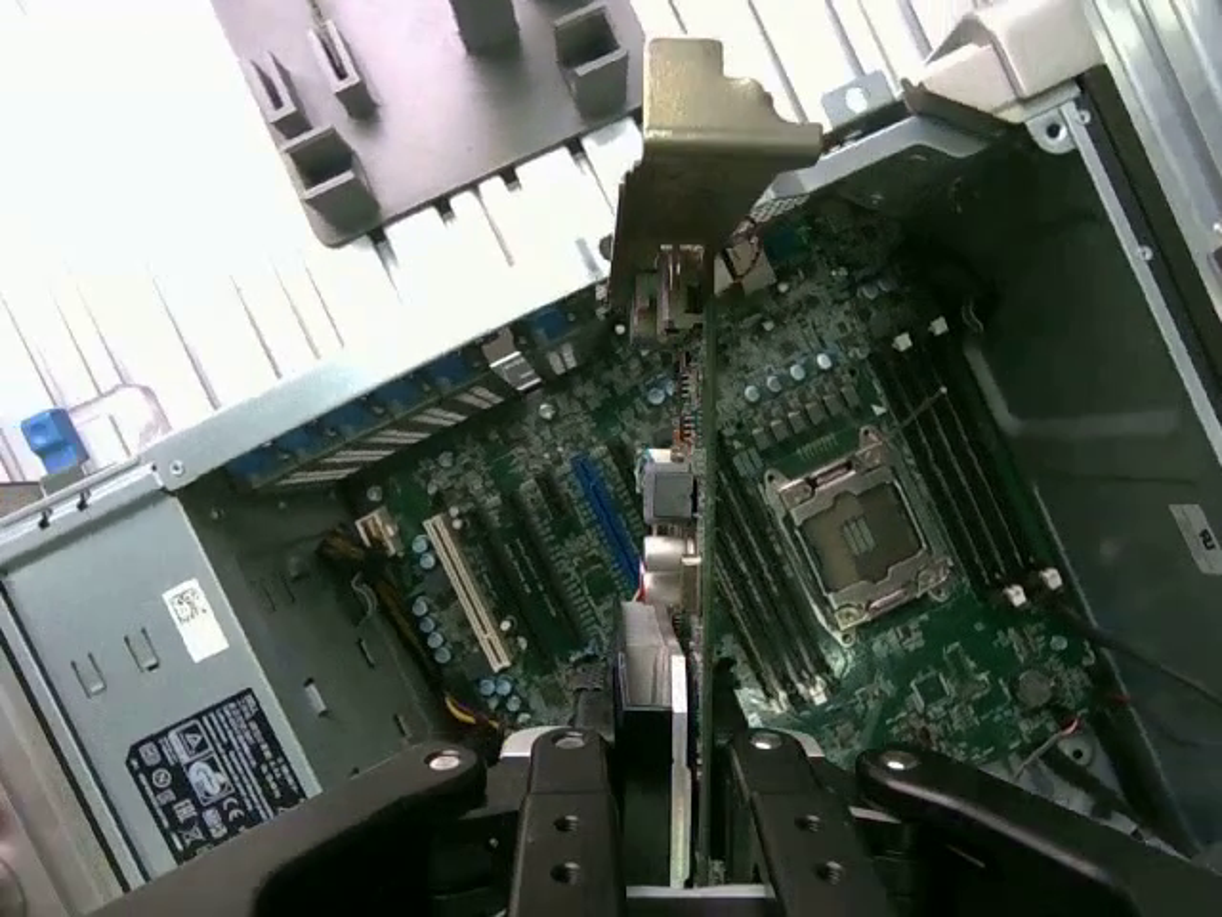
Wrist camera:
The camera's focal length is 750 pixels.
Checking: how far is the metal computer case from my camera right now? Roughly 30.0 cm from the viewpoint.
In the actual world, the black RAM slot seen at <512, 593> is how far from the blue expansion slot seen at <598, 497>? About 6.8 cm apart.
